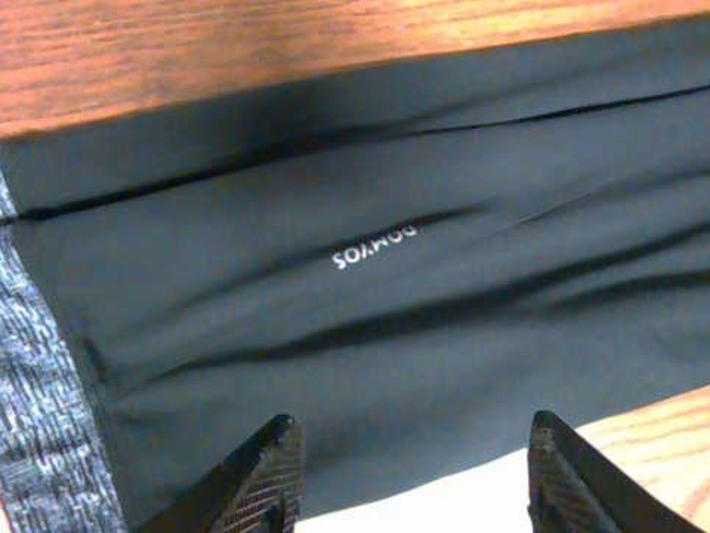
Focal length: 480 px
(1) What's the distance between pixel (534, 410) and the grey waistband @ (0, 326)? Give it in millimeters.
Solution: 234 millimeters
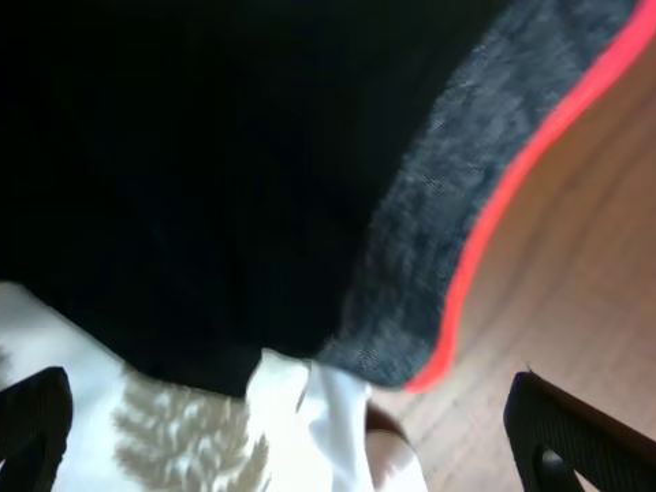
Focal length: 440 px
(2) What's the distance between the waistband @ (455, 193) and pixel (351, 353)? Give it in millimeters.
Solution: 59 millimeters
